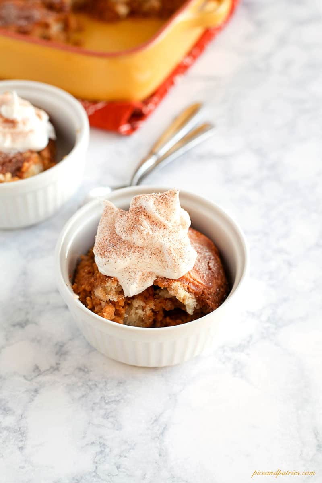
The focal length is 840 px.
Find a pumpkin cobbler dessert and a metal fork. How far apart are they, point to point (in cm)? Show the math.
Pumpkin cobbler dessert: at (150, 266), depth ≈ 39.6 cm
Metal fork: at (166, 147), depth ≈ 52.3 cm
Difference across the image ≈ 7.1 cm
Depth difference = 52.3 − 39.6 = 12.7 cm
Straight-line distance = √(difference across the image² + depth difference²) = √(7.1² + 12.7²) = 14.5 cm
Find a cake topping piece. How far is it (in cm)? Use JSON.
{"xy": [145, 241], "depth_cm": 39.6}
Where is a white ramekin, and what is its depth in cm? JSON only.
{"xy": [151, 338], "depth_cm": 37.9}
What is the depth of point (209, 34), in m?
0.633
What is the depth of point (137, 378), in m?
0.413
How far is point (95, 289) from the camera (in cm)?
40.5
